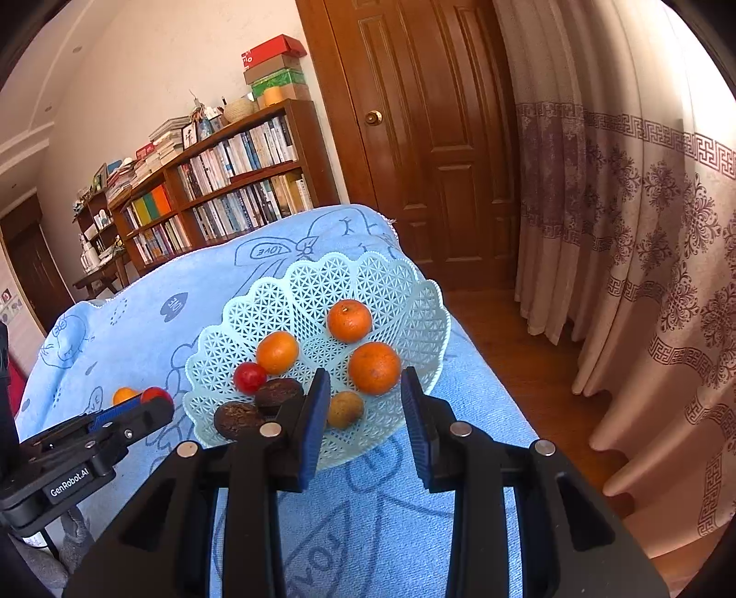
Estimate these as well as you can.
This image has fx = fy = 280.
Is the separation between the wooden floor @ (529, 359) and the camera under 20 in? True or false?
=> False
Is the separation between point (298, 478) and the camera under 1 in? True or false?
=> False
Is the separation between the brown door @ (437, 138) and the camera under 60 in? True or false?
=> True
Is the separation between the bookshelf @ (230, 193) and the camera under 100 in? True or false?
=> True
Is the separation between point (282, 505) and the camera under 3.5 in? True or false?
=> False
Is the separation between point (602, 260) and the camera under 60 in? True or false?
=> True
